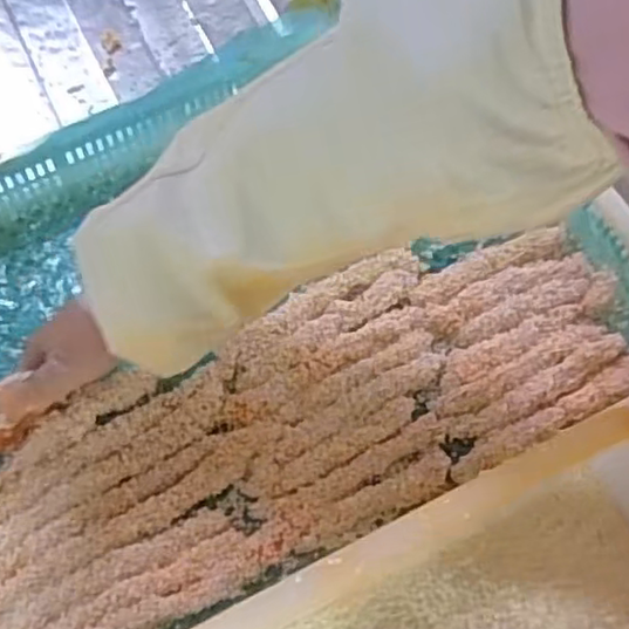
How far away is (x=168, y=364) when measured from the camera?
45.6cm

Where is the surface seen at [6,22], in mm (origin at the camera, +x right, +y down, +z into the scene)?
(-275, -255, 702)

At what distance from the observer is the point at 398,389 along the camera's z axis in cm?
51.9

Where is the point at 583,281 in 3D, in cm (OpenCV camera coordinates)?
(19.3, -2.1, 56.0)

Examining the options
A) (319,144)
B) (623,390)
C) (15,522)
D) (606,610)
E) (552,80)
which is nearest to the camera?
(552,80)

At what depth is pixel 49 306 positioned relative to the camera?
0.56 m

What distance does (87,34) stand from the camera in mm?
697

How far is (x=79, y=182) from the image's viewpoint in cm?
59.6

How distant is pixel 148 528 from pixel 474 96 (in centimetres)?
33.1

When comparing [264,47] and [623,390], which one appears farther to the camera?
[264,47]

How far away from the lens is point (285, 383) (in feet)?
1.69

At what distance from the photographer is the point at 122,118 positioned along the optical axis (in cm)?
58.1

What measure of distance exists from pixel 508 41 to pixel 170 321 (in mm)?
237

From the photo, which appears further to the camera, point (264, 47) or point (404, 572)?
point (264, 47)

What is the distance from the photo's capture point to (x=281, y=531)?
47.3 cm

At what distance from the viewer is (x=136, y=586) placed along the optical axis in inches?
17.85

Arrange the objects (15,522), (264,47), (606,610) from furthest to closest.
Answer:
(264,47) > (15,522) > (606,610)

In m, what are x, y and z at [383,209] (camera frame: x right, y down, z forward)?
(0.031, -0.046, 0.351)

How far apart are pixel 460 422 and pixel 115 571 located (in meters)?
0.25

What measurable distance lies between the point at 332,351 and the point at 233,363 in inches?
2.72

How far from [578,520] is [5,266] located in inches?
17.33

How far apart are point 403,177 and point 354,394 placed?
0.22 metres

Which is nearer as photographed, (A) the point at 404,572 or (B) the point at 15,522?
(A) the point at 404,572
